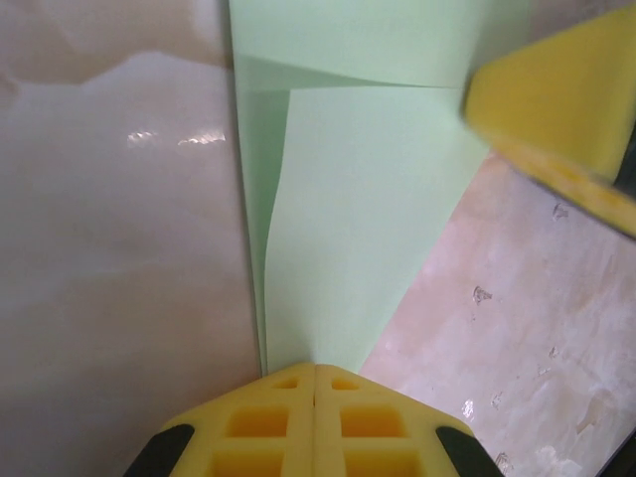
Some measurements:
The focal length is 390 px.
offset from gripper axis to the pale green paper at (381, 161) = right 0.6 inches, up 1.9 inches
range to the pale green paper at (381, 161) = 3.6 inches
